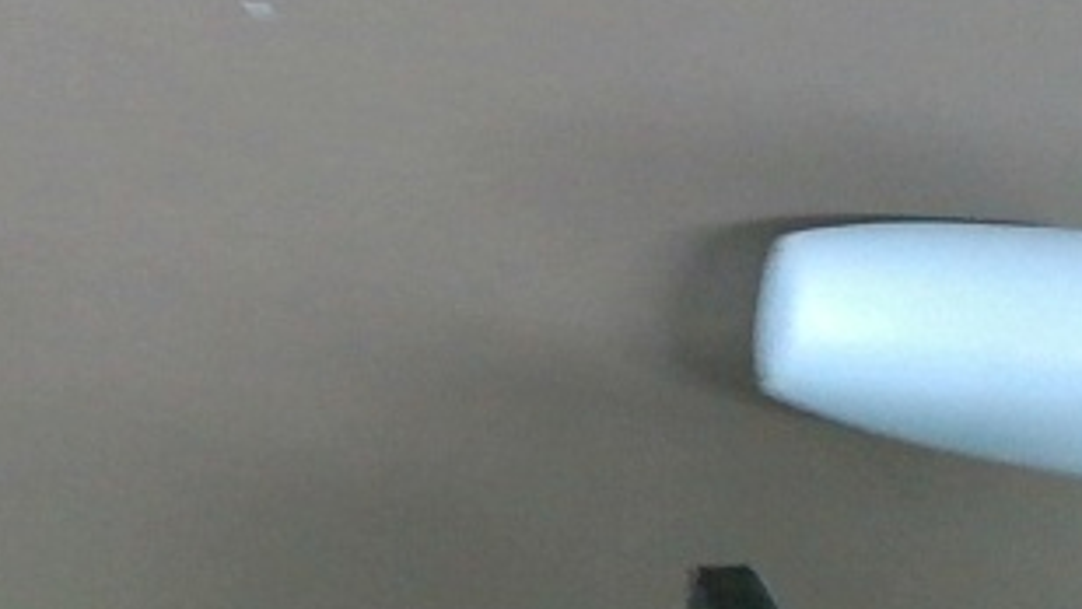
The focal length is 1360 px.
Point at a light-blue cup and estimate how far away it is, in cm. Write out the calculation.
Position in the image: (996, 341)
Endpoints: (949, 450), (987, 226)
Apparent size = sqrt((987 - 949)^2 + (450 - 226)^2) = 227 px
True size: about 7.1 cm
Distance from the camera = focal length * true size / apparent size = 1360 * 7.1 / 227 = 42.5 cm
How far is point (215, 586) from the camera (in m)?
0.506
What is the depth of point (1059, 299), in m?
0.396
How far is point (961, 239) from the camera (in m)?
0.426
